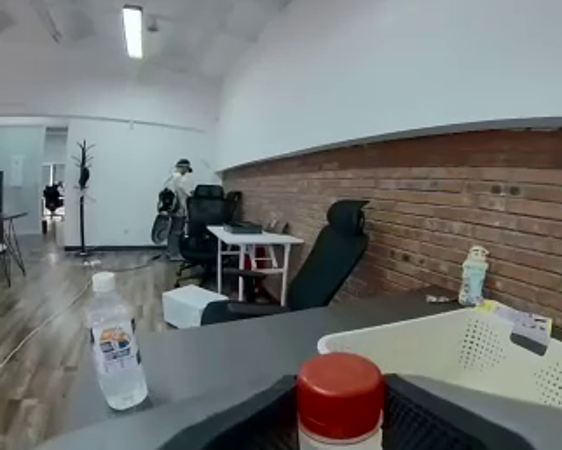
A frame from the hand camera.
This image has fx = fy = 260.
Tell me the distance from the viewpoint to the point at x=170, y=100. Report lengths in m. 4.40 m
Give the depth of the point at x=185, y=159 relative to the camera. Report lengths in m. 4.34 m
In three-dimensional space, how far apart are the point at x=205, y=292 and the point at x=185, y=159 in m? 2.88 m
